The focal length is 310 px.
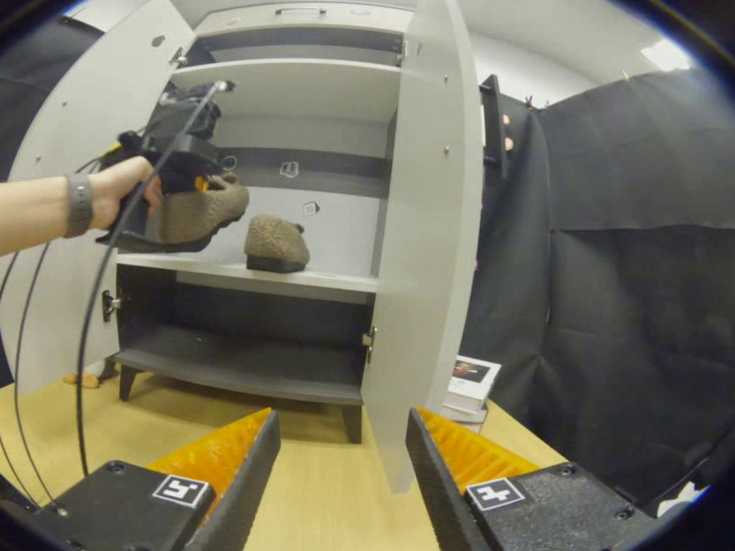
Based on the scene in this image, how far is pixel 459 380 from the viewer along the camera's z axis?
0.612 metres

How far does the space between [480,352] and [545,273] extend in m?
0.423

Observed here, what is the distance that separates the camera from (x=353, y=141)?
2.236 ft

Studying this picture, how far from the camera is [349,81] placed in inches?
19.16

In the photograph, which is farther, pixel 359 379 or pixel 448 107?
pixel 359 379

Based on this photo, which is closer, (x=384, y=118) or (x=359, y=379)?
(x=359, y=379)

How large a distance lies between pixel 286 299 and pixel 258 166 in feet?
1.258

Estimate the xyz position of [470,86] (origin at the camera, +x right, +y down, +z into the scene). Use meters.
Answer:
(0.087, -0.175, 0.187)

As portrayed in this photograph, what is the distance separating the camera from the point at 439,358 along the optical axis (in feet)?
0.642

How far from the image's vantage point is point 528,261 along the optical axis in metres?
0.994

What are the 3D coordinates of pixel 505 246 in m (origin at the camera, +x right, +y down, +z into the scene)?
(0.495, -0.121, 0.988)

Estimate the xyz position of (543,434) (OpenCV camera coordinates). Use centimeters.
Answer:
(74.2, 71.1, 90.4)

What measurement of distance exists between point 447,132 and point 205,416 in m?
0.608

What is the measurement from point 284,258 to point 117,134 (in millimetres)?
394

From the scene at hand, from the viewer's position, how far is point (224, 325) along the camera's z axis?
2.148 ft

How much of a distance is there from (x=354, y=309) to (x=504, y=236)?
653 millimetres

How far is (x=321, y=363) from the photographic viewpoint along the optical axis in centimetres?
52.9

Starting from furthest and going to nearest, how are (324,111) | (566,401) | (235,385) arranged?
(566,401), (324,111), (235,385)

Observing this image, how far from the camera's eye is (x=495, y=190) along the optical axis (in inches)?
38.11

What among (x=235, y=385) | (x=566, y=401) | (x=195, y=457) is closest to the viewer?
(x=195, y=457)

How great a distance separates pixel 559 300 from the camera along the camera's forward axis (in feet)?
3.129

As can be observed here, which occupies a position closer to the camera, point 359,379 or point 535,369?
point 359,379
